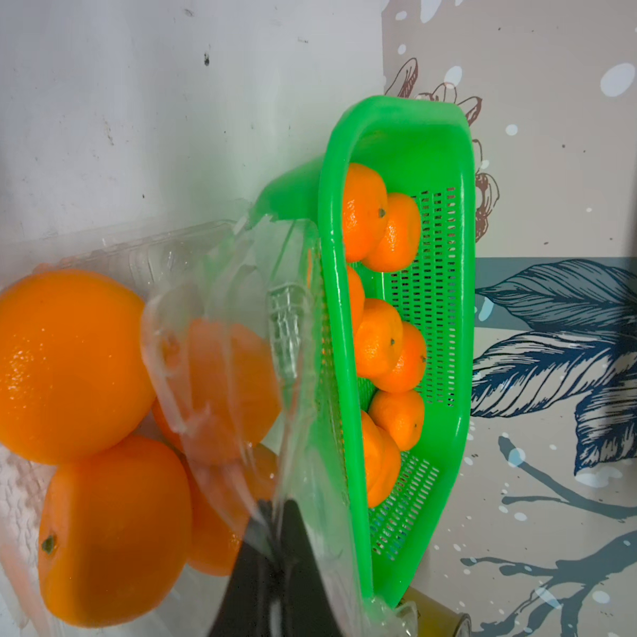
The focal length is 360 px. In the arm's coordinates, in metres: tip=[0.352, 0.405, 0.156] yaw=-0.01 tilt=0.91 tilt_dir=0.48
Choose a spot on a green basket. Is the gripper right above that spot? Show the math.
Green basket: at (435, 173)
Going straight down, the gripper lands at: (128, 430)
Offset right in the picture ≈ 0.313 m
Offset up in the picture ≈ 0.163 m
Picture right, in the arm's axes = (cos(yaw), sin(yaw)) = (cos(-0.01), sin(-0.01)) = (1.000, -0.010)
Picture up, in the arm's axes = (-sin(yaw), cos(yaw)) = (0.010, 1.000)
Move = offset right × picture right + offset up × picture up = 0.313 × (1.000, -0.010) + 0.163 × (0.010, 1.000) = (0.315, 0.160) m
Goal = tip + move = (0.352, 0.405) + (0.315, 0.160) = (0.667, 0.565) m
Distance to move = √(0.315² + 0.160²) = 0.353 m
Lined up (within 0.02 m)? 0.353 ≥ 0.02, so no
